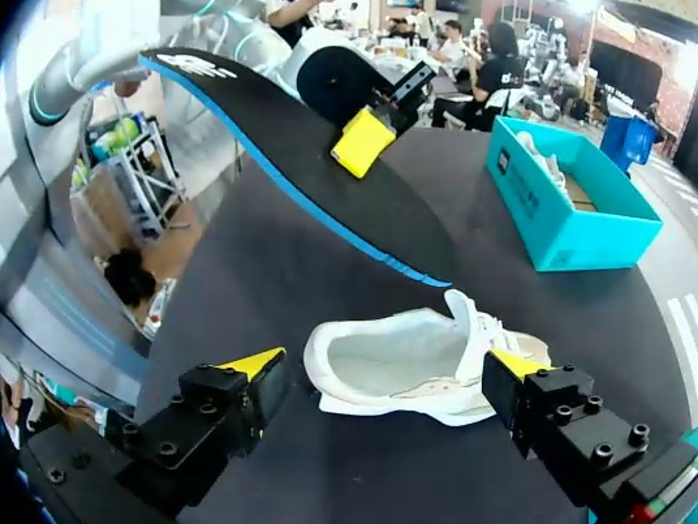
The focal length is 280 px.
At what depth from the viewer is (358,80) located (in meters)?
0.194

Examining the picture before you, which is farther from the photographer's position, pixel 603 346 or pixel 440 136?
pixel 440 136

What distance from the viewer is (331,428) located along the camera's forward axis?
280mm

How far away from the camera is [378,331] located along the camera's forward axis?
0.908ft

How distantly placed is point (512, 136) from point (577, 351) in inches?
17.09

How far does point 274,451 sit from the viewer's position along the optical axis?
0.263m

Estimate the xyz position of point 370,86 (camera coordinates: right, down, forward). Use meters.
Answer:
(0.013, -0.146, 0.195)

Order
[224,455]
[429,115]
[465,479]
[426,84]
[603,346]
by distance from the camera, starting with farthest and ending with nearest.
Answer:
[429,115] → [603,346] → [465,479] → [426,84] → [224,455]

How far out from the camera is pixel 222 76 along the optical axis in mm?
117

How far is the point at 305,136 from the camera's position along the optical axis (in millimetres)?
128

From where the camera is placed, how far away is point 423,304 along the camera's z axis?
0.380 meters

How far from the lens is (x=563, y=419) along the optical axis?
48 mm

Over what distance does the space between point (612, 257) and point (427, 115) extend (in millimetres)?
2112

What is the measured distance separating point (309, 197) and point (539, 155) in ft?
1.904

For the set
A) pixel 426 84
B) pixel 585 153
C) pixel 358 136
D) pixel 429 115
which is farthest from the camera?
pixel 429 115

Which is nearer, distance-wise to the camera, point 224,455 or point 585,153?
point 224,455

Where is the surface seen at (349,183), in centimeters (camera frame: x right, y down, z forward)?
(0.0, -3.9, 13.1)

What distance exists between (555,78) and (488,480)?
4.784 metres

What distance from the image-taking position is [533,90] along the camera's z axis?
3010 mm

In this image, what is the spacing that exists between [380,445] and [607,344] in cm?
38.8

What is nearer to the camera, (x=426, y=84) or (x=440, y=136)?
(x=426, y=84)

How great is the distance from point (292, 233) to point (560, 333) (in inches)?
19.17

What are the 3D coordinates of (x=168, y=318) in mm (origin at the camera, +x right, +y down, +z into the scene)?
(-315, 97, 392)
